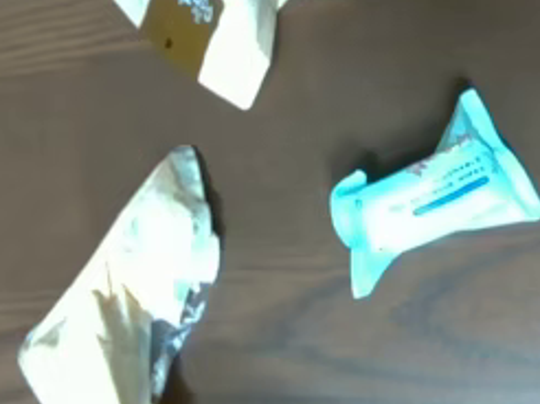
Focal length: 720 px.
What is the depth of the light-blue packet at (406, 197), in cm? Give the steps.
Physical size ≈ 11.6 cm
Edge pixels: (336, 229), (510, 151)
Size in pixels = √((510 - 336)² + (229 - 151)²) = 191 px
Depth = focal length · physical size / size in pixels = 720 · 11.6 / 191 = 43.7 cm
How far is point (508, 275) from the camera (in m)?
0.434
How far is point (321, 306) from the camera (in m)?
0.459
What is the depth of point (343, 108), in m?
0.485
